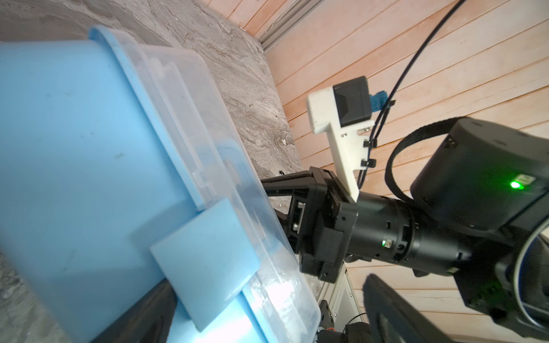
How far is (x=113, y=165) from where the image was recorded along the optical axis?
9.5 cm

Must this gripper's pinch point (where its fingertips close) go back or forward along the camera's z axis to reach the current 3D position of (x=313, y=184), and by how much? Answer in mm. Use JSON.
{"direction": "forward", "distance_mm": 67}

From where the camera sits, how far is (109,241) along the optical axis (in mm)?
89

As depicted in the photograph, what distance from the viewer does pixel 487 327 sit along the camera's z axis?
0.534 meters

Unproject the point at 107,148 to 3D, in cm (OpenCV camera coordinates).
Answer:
(-8.0, -1.3, 9.5)

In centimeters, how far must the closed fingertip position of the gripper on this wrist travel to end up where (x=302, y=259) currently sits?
7.3

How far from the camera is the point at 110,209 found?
0.092m

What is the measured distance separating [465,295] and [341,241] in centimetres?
12.0

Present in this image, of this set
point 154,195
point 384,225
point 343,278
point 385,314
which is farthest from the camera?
point 343,278

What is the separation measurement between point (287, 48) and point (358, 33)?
0.719 feet

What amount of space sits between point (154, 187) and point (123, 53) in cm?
6.6

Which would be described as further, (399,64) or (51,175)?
(399,64)

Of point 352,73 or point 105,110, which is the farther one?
point 352,73

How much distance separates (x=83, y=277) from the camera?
0.270 ft

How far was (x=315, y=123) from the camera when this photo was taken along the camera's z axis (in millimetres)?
153

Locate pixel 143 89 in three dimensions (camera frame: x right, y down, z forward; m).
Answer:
(-0.066, -0.043, 0.102)

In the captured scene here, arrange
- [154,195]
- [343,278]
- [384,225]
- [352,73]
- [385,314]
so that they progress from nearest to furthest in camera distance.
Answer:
[385,314], [154,195], [384,225], [352,73], [343,278]

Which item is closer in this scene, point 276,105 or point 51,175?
point 51,175

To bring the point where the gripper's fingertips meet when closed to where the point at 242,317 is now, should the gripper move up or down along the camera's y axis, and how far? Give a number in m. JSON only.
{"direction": "down", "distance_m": 0.022}

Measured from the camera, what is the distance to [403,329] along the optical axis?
6.6cm

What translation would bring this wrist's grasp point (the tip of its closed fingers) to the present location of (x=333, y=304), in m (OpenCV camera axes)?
(0.182, 0.286, 0.448)

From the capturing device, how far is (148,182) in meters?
0.101

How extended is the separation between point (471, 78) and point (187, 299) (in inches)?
27.26

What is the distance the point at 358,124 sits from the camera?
151 millimetres

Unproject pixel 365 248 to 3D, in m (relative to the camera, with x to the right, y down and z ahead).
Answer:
(0.085, 0.059, 0.169)

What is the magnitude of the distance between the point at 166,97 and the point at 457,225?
8.22 inches

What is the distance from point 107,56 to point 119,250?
0.091 meters
